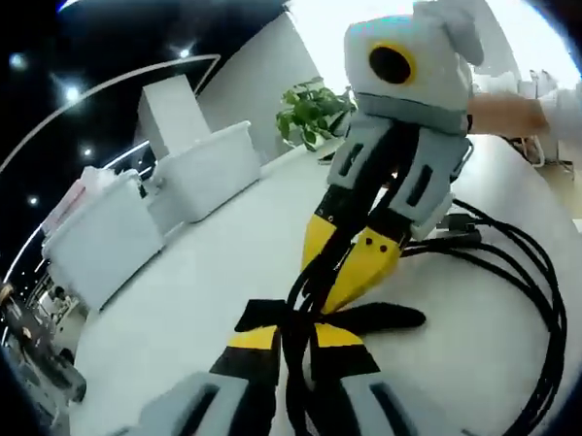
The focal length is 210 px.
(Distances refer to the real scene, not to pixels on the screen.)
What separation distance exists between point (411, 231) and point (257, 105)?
3441 mm

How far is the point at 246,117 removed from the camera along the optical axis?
321.7cm

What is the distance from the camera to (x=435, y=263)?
0.407ft

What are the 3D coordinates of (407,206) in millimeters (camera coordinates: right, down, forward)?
(61, -7, 96)

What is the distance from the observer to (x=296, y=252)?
228 millimetres

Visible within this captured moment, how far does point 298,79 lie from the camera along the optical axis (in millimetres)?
2322

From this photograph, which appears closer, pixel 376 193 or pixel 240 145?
pixel 376 193

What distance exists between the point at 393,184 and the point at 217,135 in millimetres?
688

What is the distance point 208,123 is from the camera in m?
3.857

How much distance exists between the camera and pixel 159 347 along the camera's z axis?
6.60 inches

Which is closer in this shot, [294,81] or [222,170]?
[222,170]

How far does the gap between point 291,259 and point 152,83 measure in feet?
12.364

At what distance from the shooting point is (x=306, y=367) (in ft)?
0.326

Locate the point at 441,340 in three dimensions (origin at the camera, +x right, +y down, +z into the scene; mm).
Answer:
(83, 67, 75)

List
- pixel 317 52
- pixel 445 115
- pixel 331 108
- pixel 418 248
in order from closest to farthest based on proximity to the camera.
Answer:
pixel 445 115
pixel 418 248
pixel 331 108
pixel 317 52

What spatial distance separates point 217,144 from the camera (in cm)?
66.0

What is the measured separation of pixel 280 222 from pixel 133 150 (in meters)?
5.453

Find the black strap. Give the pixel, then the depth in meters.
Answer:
(381, 319), 0.103 meters

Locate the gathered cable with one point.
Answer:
(522, 272)
